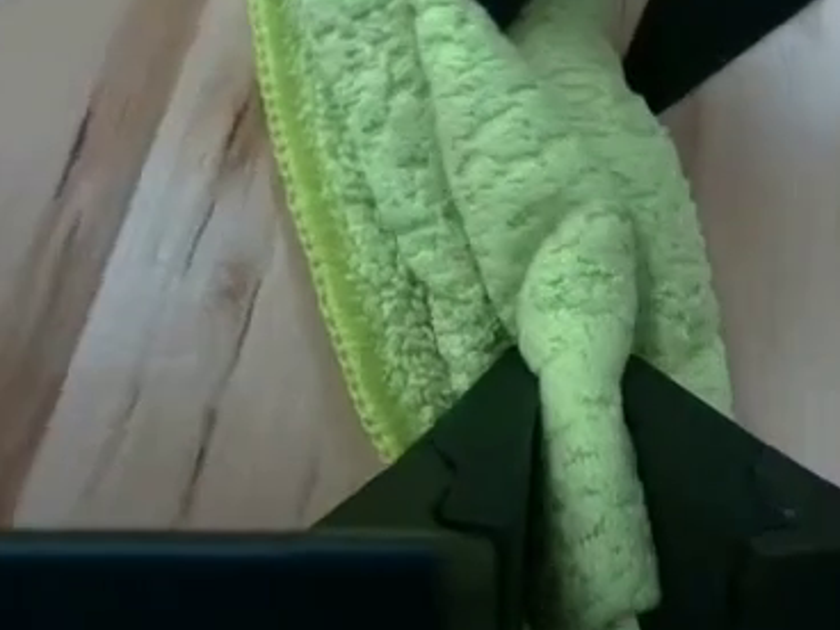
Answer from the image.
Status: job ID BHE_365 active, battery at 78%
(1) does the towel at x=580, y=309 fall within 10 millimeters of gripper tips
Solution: no
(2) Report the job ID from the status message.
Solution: BHE_365
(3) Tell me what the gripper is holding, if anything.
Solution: The gripper is pinching a fold of soft green fabric between its black fingers.
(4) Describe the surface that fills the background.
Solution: It is a light wood-look surface with brown and dark streaks in the grain.
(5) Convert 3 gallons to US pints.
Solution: 24 pints
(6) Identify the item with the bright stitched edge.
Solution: It is a fuzzy, light green cloth or towel.
